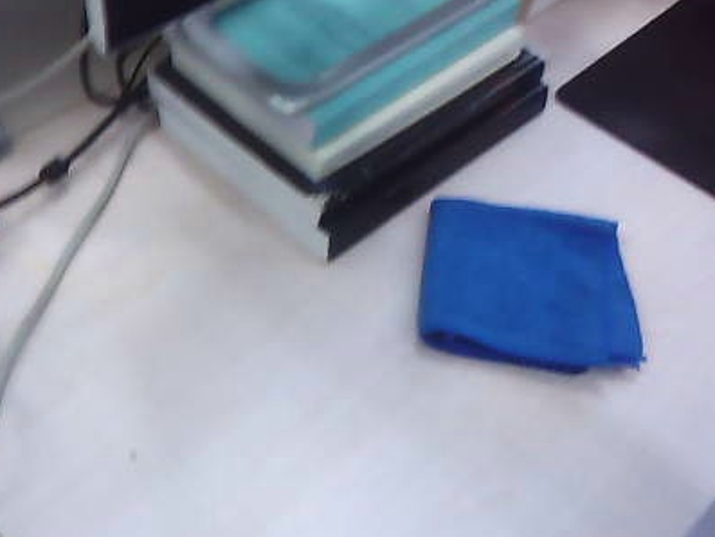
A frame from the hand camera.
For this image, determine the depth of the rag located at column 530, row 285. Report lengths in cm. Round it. 64 centimetres
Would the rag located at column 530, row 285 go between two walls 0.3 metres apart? Yes
